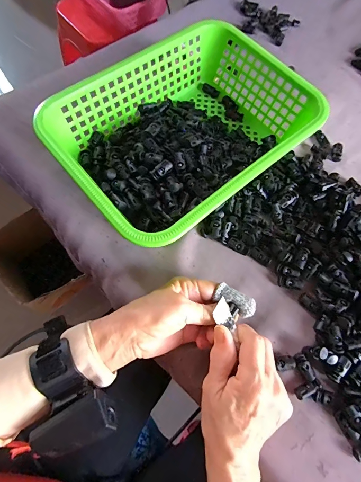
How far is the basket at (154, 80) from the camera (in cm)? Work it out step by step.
Endpoints: (89, 199), (273, 55)
True span ≈ 29.2 cm
Span in pixels = sqrt((273 - 89)^2 + (199 - 55)^2) = 234 px
Focal length ≈ 290 px
Distance from the camera = focal length * true span / span in pixels = 290 * 29.2 / 234 = 36.2 cm
